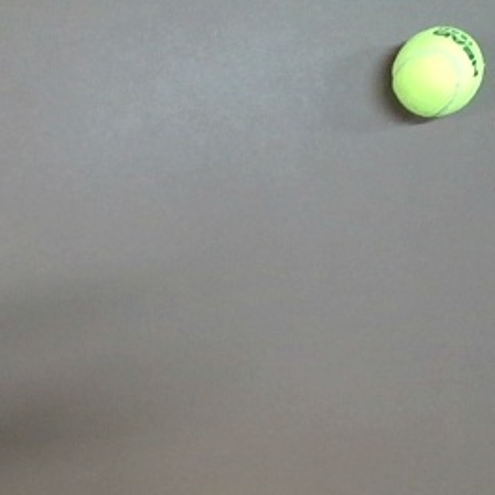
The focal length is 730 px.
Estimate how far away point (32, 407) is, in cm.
65.2
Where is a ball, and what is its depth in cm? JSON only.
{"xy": [439, 68], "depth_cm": 55.3}
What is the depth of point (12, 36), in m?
0.582
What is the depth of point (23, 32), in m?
0.581
